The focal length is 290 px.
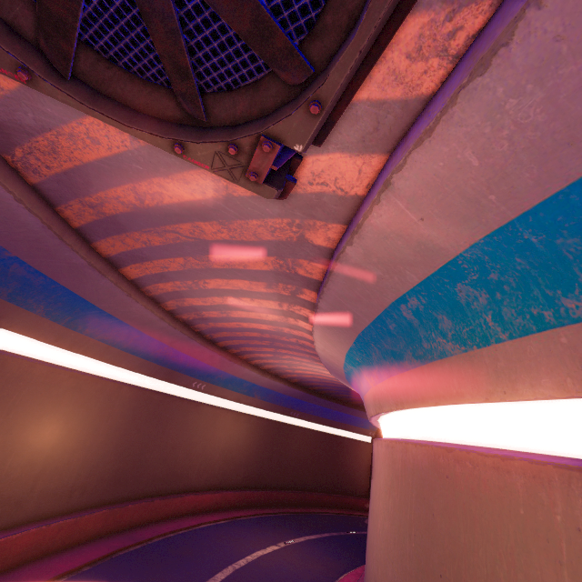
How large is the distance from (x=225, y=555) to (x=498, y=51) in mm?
23661

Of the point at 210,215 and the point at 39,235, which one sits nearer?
the point at 210,215

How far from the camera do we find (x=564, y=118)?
2.87m

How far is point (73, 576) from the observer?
40.3ft

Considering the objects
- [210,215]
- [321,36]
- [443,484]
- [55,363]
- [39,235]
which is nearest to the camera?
[321,36]

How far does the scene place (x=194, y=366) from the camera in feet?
70.6

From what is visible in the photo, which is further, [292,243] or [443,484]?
[292,243]

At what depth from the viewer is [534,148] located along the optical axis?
10.4 feet

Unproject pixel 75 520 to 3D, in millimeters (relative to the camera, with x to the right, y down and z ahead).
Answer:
(-10566, 11281, 14297)

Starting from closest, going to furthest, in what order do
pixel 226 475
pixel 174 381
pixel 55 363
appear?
pixel 55 363, pixel 174 381, pixel 226 475

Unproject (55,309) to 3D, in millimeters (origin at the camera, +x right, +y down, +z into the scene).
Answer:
(-9391, 745, 11625)

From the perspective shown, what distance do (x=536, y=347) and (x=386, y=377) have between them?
510 cm

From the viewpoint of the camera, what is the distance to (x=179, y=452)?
21781 millimetres

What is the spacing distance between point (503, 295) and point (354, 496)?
41.0 meters

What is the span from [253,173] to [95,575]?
18.3m

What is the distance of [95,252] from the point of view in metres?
10.2

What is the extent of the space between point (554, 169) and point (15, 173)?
33.9 ft

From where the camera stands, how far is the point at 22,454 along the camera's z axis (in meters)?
12.1

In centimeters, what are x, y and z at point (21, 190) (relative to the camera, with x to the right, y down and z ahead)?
(-669, -249, 721)

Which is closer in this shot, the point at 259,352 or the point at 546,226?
the point at 546,226

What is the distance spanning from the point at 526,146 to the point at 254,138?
3.28 m

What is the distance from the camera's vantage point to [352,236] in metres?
5.81

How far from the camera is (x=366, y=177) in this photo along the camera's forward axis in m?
5.15
